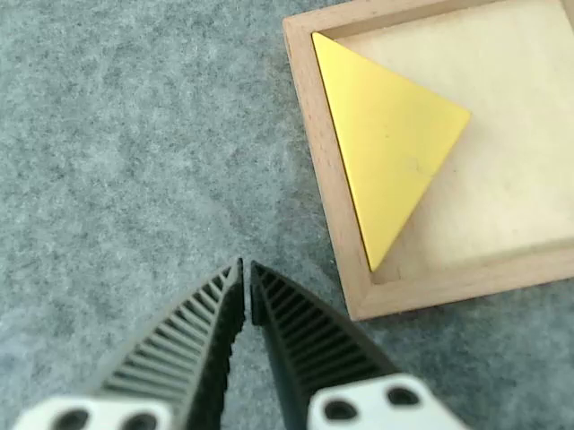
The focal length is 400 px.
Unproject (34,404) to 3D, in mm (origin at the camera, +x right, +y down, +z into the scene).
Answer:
(-85, 63, 136)

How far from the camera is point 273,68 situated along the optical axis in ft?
0.51

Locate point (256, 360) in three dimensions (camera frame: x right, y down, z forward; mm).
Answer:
(-9, 47, 133)

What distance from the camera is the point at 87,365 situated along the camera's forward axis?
0.14 meters

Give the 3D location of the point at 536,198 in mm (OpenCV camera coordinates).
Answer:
(83, -6, 134)

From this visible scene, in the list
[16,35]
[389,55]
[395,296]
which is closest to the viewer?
[395,296]

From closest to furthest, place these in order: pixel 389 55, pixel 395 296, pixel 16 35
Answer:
pixel 395 296, pixel 389 55, pixel 16 35

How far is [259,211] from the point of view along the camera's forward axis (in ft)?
0.47

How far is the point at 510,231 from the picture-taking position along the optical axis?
133 mm

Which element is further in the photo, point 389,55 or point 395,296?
point 389,55

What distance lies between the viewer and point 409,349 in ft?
0.42

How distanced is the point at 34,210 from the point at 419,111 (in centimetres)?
14.4

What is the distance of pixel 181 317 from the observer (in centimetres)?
9.9

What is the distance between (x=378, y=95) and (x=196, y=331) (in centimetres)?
9.7

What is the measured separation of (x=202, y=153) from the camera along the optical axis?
0.493 ft

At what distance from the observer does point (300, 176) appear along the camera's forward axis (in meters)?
0.14

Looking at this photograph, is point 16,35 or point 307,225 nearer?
point 307,225

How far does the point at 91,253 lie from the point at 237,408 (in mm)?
74

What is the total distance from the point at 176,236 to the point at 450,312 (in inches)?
3.77

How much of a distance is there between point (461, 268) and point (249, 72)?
104 mm

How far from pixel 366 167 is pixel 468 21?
71 millimetres

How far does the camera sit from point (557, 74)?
0.14 metres
